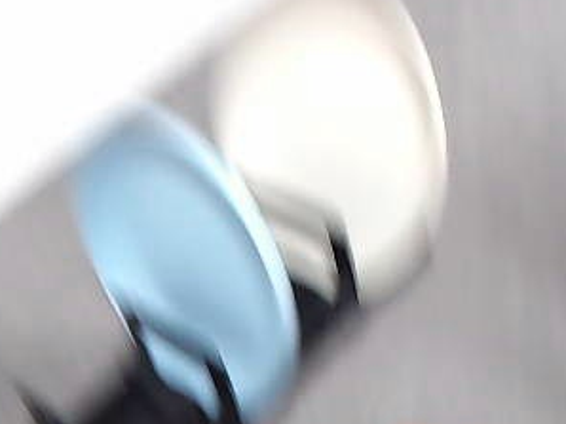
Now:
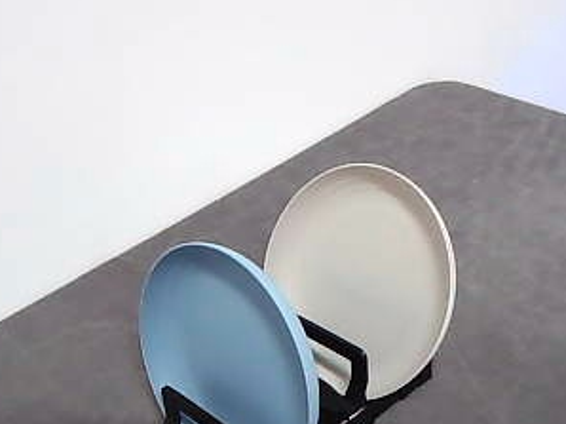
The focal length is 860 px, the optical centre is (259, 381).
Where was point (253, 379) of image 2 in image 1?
[217, 279]
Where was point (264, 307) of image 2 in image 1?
[216, 196]
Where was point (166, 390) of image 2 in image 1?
[123, 302]
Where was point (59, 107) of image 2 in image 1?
out of view
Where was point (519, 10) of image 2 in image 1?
out of view
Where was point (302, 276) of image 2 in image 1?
[269, 146]
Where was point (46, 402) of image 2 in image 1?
[3, 325]
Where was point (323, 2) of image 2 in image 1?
out of view
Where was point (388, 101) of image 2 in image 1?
out of view
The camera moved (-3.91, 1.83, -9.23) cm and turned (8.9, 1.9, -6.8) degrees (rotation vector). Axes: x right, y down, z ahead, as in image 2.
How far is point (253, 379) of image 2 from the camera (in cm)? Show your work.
Match in image 1: (217, 279)
Lens distortion: small
Without the rotation = (217, 279) rotated by (-8.9, -1.9, 6.8) degrees = (193, 407)
Parallax in x = 193 - 253 = -60 px
Pixels from centre = 193 - 259 = -66 px
Depth = (focal length × move right - pixels from centre × move ahead) / parallax = (860 × (-3.91) - (-66) × (-9.23)) / (-60) = (-3362.6 - 609.18) / (-60) = -3971.78 / (-60) = 66.2 cm
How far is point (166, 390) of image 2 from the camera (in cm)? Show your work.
Match in image 1: (123, 302)
Lens distortion: small
Without the rotation = (123, 302) rotated by (-8.9, -1.9, 6.8) degrees = (97, 418)
Parallax in x = 97 - 166 = -69 px
Pixels from centre = 97 - 259 = -162 px
Depth = (focal length × move right - pixels from centre × move ahead) / parallax = (860 × (-3.91) - (-162) × (-9.23)) / (-69) = (-3362.6 - 1495.26) / (-69) = -4857.86 / (-69) = 70.4 cm
